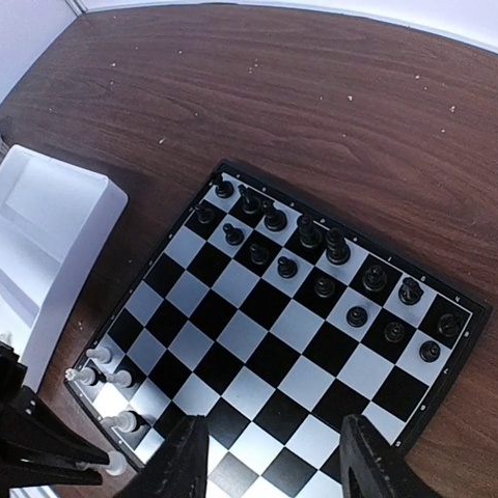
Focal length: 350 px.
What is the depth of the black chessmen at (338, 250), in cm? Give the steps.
Real size ≈ 2.8 cm
Edge pixels: (338, 229), (338, 265)
Size in the image = 265 - 229 = 36 px
Distance = focal length × real size / size in the image = 350 × 2.8 / 36 = 27.2 cm
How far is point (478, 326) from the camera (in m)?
0.23
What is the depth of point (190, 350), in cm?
27.8
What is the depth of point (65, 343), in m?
0.33
